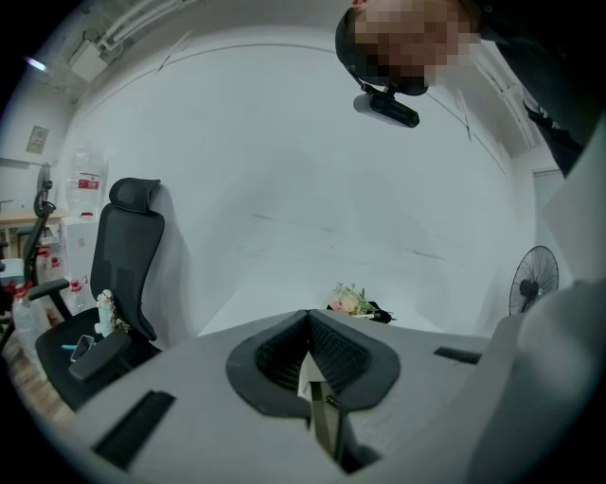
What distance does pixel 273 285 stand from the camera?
1.910 ft

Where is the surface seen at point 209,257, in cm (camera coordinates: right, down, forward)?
(-41.2, 7.8, 55.5)

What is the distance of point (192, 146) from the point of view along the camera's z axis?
49.9cm

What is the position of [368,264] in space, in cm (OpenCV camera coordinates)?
(28.6, 10.9, 59.7)

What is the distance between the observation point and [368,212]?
1.895 feet

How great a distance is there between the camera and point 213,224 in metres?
0.543

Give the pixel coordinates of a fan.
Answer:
[535, 280]

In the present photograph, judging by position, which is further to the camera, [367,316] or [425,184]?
[425,184]

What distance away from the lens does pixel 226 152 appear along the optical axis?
51.6cm

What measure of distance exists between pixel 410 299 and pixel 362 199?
1.932 ft

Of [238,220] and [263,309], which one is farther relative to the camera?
[238,220]

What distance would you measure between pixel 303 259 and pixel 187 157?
719mm

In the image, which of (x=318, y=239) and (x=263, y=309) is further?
(x=318, y=239)

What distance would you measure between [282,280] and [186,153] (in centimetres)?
75.1

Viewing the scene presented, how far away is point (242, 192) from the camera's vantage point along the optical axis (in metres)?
0.539

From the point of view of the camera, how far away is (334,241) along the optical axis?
1.903 ft

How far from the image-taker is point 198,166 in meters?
0.512

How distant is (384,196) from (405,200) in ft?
0.397
